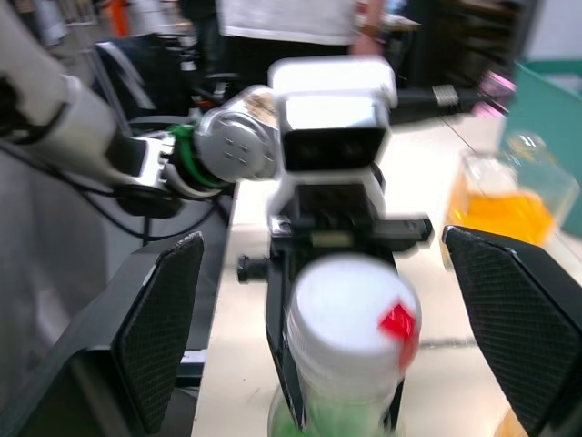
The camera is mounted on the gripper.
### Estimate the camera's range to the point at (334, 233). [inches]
From where the picture was taken, the point at (334, 233) is about 6.2 inches away.

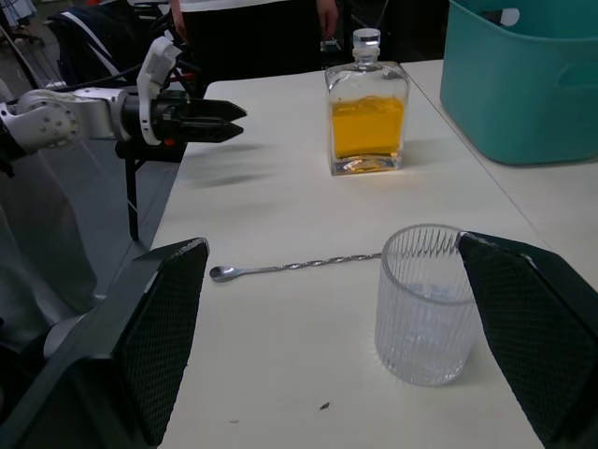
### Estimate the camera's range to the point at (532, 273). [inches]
From where the picture was taken, the point at (532, 273) is about 2.8 inches away.

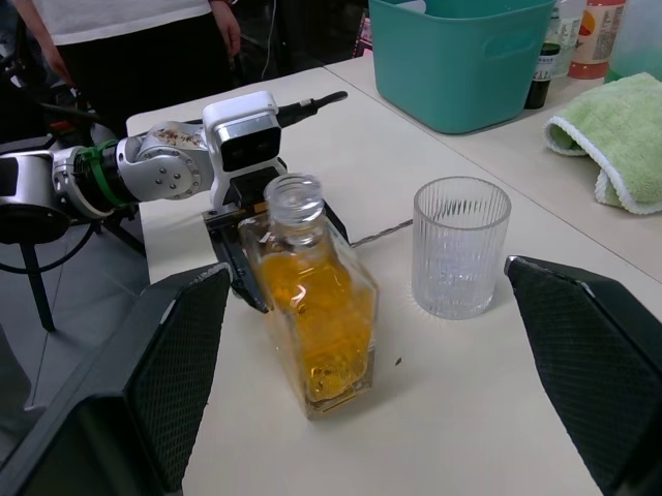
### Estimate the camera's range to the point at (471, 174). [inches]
From where the picture was taken, the point at (471, 174) is about 18.8 inches away.

